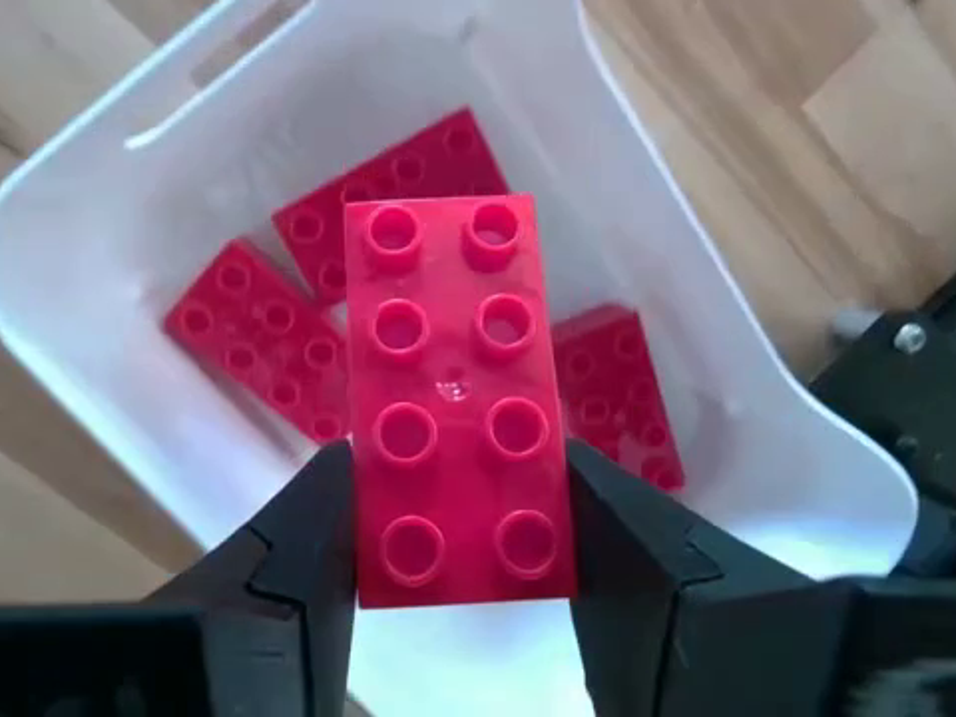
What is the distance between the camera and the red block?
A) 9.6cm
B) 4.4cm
A

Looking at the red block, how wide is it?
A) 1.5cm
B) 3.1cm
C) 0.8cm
B

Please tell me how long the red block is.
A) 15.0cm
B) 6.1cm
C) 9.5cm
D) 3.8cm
B

